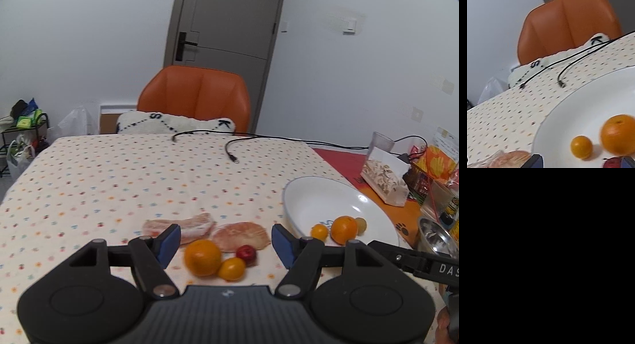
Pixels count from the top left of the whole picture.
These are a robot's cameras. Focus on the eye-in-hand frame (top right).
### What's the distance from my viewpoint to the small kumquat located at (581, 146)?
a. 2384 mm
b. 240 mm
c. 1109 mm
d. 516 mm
b.

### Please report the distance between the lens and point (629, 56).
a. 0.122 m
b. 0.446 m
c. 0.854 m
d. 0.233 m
b.

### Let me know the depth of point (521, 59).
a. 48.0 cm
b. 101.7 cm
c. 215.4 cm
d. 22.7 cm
b.

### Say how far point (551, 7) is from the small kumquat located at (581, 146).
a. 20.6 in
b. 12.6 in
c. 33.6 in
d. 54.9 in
c.

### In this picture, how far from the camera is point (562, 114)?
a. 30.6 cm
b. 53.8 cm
a.

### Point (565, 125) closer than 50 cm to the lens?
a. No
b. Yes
b.

